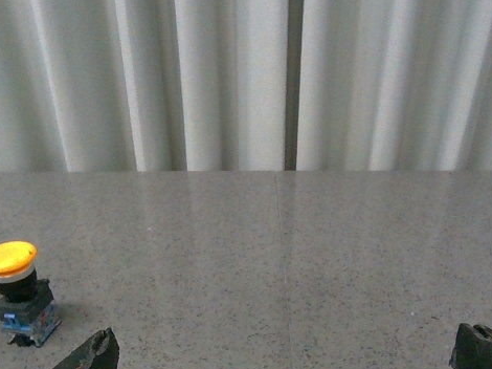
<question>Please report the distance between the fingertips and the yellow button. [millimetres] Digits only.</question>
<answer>256</answer>
